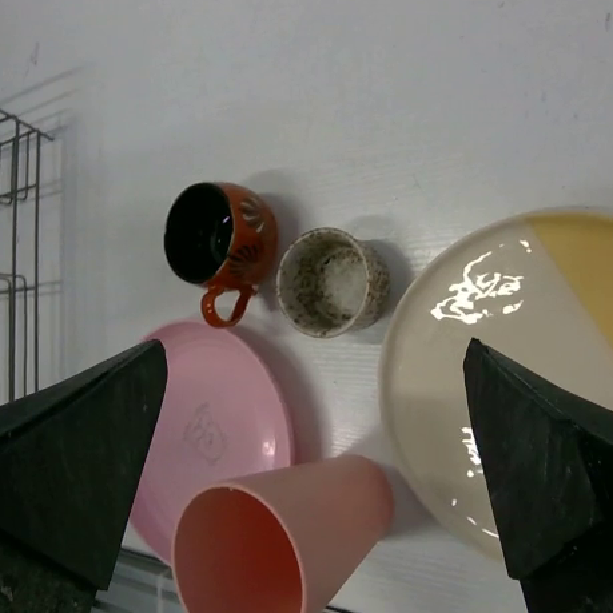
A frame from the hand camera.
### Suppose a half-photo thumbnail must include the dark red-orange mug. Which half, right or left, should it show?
left

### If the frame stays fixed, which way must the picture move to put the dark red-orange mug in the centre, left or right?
right

